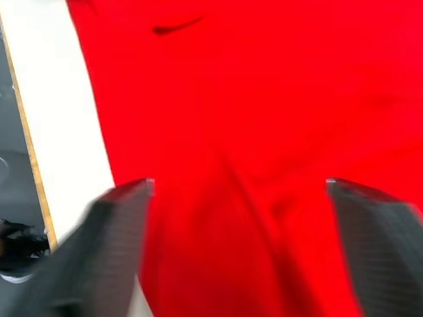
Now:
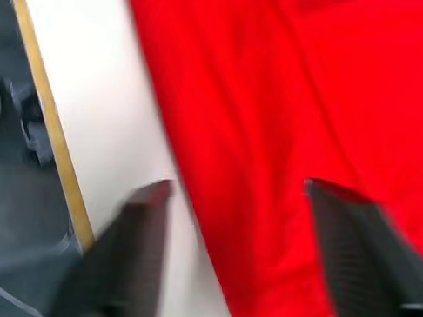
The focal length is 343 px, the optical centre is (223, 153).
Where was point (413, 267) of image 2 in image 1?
on the gripper
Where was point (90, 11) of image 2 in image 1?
hidden
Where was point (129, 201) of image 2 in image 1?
on the gripper
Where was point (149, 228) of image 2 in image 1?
on the gripper
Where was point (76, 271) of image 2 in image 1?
on the gripper
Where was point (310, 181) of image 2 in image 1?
on the gripper
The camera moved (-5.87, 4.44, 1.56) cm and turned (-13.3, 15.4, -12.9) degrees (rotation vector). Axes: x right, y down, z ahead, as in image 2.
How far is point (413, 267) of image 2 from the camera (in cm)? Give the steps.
Match in image 1: it moves with the camera, so can't triangulate
Estimated depth ≈ 6.1 cm
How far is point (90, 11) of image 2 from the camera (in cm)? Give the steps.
Match in image 1: hidden, so can't triangulate
Estimated depth ≈ 15.3 cm
